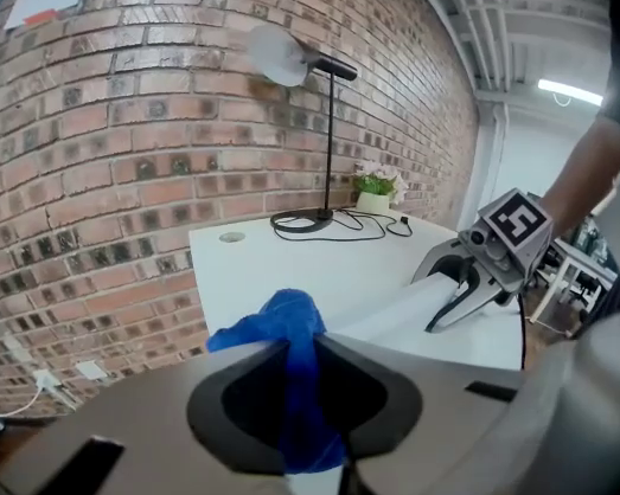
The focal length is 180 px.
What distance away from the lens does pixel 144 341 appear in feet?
1.28

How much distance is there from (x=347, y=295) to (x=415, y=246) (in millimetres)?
290

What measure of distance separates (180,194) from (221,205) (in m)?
0.10

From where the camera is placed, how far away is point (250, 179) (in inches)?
17.38

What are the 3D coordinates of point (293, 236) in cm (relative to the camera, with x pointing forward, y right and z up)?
(41.0, -3.8, 2.6)

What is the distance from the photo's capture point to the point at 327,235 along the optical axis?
17.05 inches

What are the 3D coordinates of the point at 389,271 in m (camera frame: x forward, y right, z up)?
(0.306, 0.142, -0.043)

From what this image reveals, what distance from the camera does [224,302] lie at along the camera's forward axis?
8.02 inches

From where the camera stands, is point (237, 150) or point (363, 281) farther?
point (237, 150)

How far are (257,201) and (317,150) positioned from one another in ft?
0.83

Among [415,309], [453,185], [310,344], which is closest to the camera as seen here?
[310,344]

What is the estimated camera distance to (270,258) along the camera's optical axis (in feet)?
1.02

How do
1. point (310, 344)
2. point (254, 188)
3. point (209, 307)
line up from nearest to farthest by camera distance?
point (310, 344) → point (209, 307) → point (254, 188)

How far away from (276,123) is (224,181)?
0.21 meters

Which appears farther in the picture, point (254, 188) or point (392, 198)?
point (392, 198)

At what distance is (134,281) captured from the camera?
33.4cm

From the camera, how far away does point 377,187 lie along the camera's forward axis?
0.63 meters

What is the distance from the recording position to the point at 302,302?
4.74 inches

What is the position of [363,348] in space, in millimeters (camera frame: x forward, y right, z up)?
(81, 27, -50)

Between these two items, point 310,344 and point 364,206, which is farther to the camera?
point 364,206

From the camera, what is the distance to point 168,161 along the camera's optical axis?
30.3 centimetres

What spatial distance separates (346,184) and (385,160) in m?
0.28
